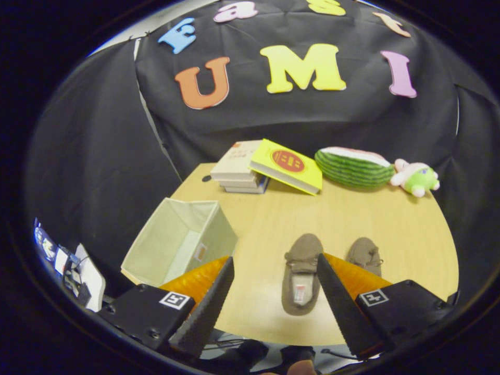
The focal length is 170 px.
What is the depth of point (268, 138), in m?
0.83
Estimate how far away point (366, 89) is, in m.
0.54
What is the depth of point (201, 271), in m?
0.11
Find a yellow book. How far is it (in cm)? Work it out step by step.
Pixel: (289, 165)
Opposite edges: (254, 152), (321, 181)
Size in pixels = sqrt((321 - 254)^2 + (181 - 152)^2) = 73 px
True size ≈ 27.1 cm
Distance from the camera = focal length * true size / size in pixels = 170 * 27.1 / 73 = 63.1 cm
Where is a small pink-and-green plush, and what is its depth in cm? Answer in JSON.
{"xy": [416, 179], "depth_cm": 45.4}
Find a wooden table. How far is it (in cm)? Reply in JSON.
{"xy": [403, 234], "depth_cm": 39.5}
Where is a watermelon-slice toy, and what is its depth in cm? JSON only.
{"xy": [354, 167], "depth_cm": 51.6}
